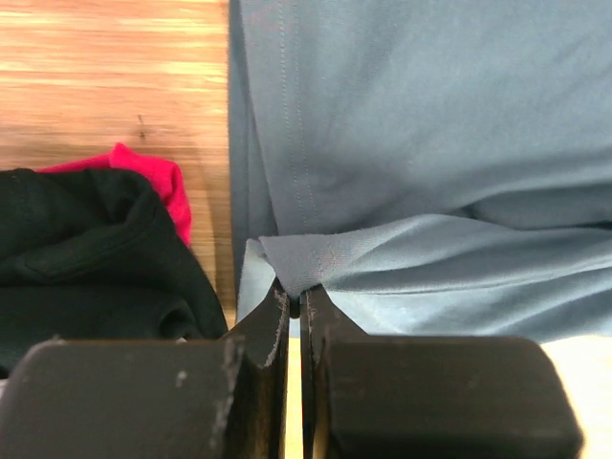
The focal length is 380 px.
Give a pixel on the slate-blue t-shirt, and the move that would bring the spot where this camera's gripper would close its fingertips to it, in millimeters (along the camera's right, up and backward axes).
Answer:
(430, 143), offset (66, 62, -39)

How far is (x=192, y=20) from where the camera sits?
0.157m

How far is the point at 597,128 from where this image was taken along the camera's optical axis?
0.607 feet

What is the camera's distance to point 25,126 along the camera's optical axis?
0.177m

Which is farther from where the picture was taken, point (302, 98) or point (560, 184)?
point (560, 184)

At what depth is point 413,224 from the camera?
0.188 m

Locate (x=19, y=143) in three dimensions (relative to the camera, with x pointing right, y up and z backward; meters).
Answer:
(-0.140, 0.043, -0.181)

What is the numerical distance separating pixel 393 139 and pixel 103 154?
0.144 m

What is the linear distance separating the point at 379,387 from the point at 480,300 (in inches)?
8.48

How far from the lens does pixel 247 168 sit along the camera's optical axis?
191 millimetres

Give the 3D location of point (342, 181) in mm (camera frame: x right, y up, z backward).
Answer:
(19, 26, -197)

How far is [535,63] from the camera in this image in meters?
0.172

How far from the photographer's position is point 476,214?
0.676 feet

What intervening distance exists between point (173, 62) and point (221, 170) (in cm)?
5.3

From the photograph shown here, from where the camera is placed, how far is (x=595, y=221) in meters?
0.208

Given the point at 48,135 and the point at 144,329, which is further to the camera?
the point at 48,135

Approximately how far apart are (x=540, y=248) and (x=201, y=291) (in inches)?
7.40
